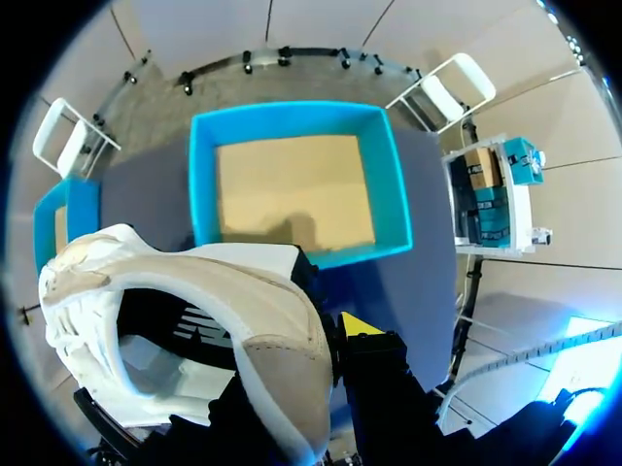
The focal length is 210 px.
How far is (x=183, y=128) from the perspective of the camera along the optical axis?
1010 mm

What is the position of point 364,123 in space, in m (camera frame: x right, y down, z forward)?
(0.093, -0.267, 0.414)

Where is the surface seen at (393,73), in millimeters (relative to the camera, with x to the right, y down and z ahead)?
(681, -1648, 1453)

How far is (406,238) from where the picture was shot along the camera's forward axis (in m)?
0.371

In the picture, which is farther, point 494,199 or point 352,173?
point 494,199

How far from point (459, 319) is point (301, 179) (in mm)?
2004

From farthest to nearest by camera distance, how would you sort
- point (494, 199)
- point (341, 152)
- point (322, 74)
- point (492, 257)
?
point (492, 257)
point (322, 74)
point (494, 199)
point (341, 152)

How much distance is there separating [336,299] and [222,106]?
4.740 feet

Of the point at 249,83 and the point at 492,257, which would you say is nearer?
the point at 249,83

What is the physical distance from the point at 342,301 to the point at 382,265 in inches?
5.39

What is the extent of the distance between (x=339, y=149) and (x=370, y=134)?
0.293 ft

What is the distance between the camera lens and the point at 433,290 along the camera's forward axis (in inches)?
22.07

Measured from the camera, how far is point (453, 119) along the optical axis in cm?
108.2

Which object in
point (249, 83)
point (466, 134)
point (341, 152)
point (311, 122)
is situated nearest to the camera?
point (311, 122)

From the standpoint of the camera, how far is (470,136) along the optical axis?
174.2 cm

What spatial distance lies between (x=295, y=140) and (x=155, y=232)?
40.6 cm

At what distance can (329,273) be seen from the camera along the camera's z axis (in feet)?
1.548

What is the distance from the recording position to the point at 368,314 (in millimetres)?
500

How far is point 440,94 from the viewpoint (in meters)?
1.066

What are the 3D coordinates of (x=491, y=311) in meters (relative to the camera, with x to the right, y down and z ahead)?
(1.559, 0.677, 1.352)

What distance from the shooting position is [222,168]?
0.399 meters

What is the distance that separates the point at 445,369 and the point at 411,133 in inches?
35.47

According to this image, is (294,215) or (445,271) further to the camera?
(445,271)
